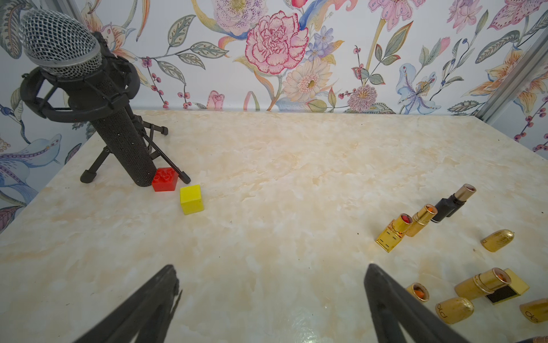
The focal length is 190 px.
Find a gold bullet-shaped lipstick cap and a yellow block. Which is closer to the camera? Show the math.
Gold bullet-shaped lipstick cap: at (453, 310), depth ≈ 21.0 cm
Yellow block: at (191, 193), depth ≈ 29.5 cm
Compare the depths: 21.0 < 29.5
Closer: gold bullet-shaped lipstick cap
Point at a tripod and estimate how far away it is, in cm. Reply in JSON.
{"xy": [90, 173], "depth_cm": 32.2}
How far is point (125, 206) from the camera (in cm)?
30.3
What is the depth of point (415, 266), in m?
0.275
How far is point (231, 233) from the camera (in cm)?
28.7
